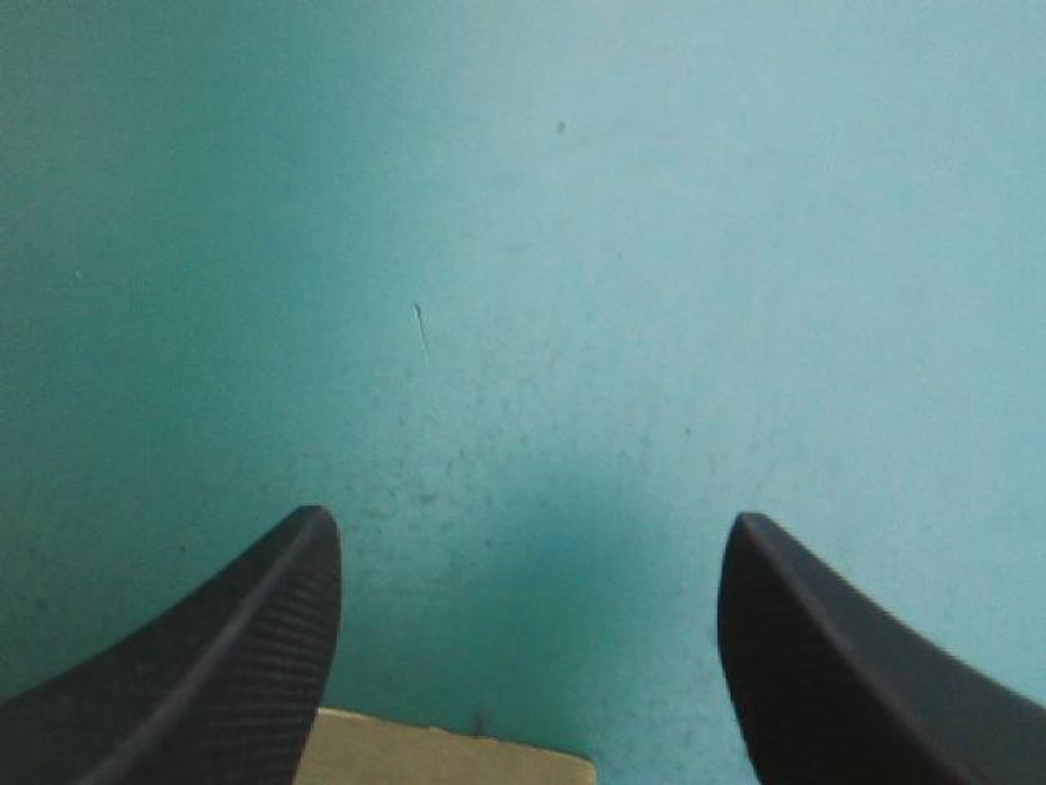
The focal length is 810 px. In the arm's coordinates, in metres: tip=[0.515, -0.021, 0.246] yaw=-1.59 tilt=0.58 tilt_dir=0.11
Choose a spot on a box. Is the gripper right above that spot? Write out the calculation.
Box: pixel (443, 758)
Spot straight below the gripper: (558, 547)
Offset right in the image ≈ -0.037 m
Offset up in the image ≈ -0.069 m
Image right, in the arm's axes = (cos(yaw), sin(yaw)) = (cos(-1.59), sin(-1.59)) = (-0.019, -1.000)
Image up, in the arm's axes = (-sin(yaw), cos(yaw)) = (1.000, -0.019)
Move = offset right * image right + offset up * image up = -0.037 * (-0.019, -1.000) + (-0.069) * (1.000, -0.019) = (-0.068, 0.038) m
Goal = tip + move = (0.515, -0.021) + (-0.068, 0.038) = (0.447, 0.017) m
Length of the move = sqrt((-0.068)^2 + 0.038^2) = 0.078 m
Lined up (within 0.02 m)? 0.078 >= 0.02, so no
